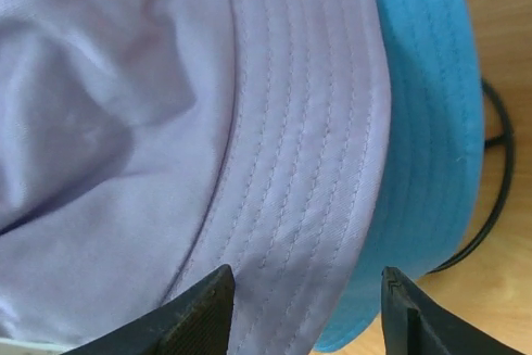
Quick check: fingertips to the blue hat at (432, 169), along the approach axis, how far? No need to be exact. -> 2 inches
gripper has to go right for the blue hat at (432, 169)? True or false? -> true
